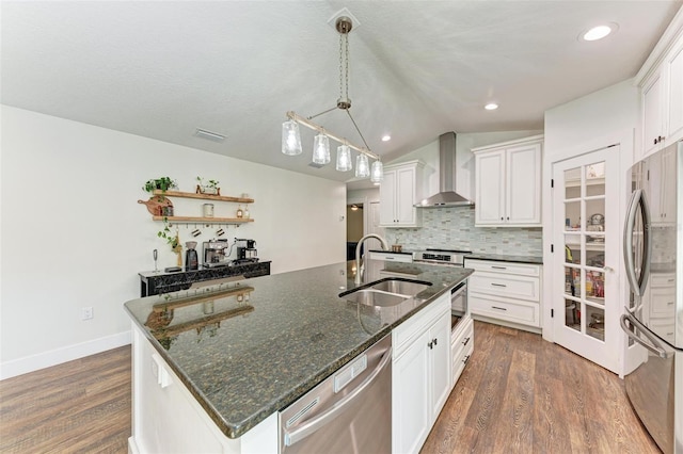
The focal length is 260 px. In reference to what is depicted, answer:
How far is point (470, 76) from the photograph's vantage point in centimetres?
251

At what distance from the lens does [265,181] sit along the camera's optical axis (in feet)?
14.5

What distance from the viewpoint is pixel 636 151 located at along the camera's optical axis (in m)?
2.28

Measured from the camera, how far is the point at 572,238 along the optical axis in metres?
2.77

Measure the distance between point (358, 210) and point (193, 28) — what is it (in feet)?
23.2

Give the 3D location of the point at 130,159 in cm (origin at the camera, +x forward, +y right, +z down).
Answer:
(302, -241, -78)

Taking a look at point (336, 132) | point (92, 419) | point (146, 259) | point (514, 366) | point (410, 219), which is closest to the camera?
point (92, 419)

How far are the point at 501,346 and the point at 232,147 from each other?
13.6 ft

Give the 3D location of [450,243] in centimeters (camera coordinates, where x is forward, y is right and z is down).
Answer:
(448, 185, 28)

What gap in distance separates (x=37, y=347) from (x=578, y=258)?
5.37m

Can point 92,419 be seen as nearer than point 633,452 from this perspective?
No

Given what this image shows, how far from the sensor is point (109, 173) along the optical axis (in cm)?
289

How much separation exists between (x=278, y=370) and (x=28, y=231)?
128 inches

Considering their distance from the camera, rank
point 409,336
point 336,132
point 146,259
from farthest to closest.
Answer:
point 336,132
point 146,259
point 409,336

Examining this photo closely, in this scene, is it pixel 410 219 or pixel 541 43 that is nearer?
pixel 541 43

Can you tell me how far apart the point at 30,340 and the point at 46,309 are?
280mm

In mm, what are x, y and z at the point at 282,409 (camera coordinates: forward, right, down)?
(683, -153, 473)

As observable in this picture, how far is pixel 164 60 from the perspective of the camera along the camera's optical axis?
2.10 metres

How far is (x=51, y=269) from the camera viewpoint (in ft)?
8.46

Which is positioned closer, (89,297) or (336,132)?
(89,297)

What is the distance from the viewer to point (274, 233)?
4598 millimetres

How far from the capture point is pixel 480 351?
281 centimetres

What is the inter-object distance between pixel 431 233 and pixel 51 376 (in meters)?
4.97
